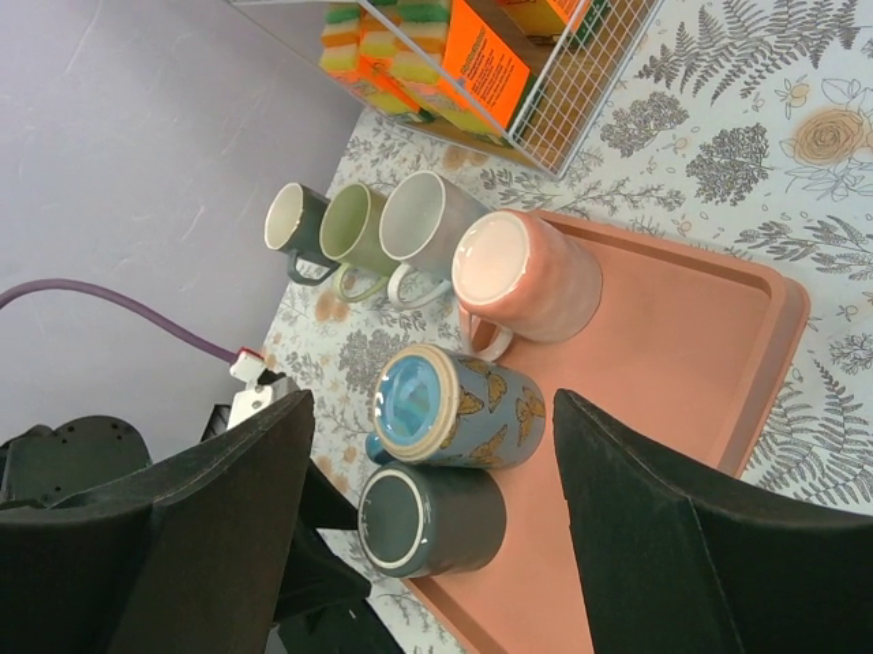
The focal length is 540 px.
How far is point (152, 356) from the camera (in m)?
0.773
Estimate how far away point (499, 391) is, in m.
0.388
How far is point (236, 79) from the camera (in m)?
0.708
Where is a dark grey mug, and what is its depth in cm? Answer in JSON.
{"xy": [428, 521], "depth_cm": 37.6}
